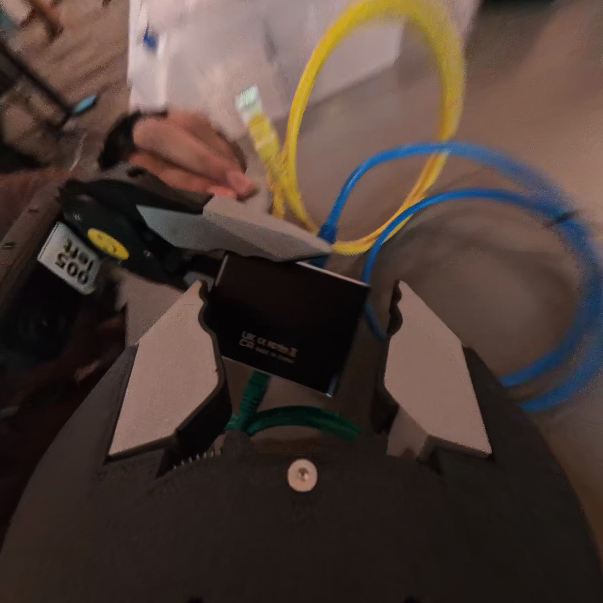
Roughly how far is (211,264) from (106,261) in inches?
3.33

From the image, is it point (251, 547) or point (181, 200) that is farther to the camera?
point (181, 200)

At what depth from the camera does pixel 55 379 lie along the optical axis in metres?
0.319

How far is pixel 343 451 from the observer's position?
0.180 metres

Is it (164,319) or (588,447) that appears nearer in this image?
(164,319)

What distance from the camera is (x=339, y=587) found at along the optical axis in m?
0.037

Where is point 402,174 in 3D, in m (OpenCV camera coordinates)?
(0.097, -0.122, 0.244)

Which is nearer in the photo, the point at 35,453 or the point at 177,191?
the point at 177,191

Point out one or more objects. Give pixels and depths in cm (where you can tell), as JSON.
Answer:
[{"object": "switch", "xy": [287, 326], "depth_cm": 12.4}, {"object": "blue cord", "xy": [326, 231]}]

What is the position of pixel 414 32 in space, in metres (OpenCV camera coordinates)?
(0.135, -0.322, 0.303)

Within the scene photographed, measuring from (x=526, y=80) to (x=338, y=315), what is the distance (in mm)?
315

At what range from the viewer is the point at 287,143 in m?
0.153

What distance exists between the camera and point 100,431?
61mm

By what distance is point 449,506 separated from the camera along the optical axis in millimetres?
46

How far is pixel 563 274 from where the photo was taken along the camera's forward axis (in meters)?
0.181

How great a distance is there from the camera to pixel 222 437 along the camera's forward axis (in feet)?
0.650

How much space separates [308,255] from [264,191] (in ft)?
0.174

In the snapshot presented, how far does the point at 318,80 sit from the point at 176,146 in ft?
0.779
